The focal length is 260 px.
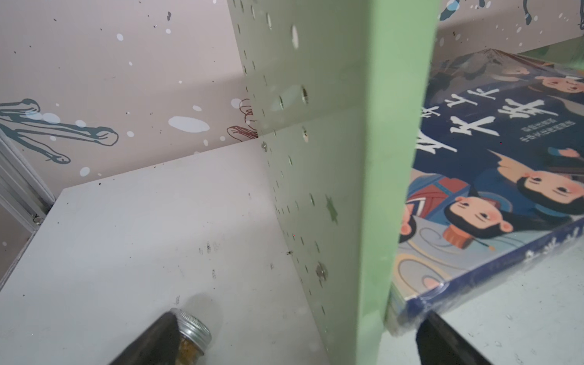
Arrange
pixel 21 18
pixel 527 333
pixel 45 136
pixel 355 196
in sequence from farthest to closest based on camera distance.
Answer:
pixel 45 136 > pixel 21 18 > pixel 527 333 > pixel 355 196

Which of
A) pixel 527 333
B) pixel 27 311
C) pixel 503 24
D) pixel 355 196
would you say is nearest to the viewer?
pixel 355 196

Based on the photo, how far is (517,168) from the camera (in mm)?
128

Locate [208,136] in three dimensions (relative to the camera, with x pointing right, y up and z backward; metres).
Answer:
(-0.153, 0.080, -0.483)

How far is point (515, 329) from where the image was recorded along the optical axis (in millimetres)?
213

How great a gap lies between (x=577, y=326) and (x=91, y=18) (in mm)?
611

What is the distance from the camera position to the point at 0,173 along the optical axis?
399 millimetres

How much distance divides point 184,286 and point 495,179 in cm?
28.3

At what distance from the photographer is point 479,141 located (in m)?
0.15

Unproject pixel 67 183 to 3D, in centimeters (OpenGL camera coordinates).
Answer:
(-38.5, 0.0, -45.5)

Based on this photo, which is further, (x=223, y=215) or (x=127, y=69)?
(x=127, y=69)

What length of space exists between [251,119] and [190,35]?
158 millimetres

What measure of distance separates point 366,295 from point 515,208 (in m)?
0.08

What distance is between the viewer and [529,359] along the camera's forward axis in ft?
0.65

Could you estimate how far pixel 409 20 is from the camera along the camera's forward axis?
3.9 centimetres

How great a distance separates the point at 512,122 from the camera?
15.8cm

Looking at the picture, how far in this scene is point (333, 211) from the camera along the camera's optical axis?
0.09 meters

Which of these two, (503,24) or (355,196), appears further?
(503,24)

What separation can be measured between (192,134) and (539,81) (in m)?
0.46

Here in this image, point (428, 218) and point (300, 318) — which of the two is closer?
point (428, 218)

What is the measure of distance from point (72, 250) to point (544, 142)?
1.551 ft

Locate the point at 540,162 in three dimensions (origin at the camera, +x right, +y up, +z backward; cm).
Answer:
(12.6, 1.0, -12.9)

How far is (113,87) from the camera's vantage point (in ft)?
1.32
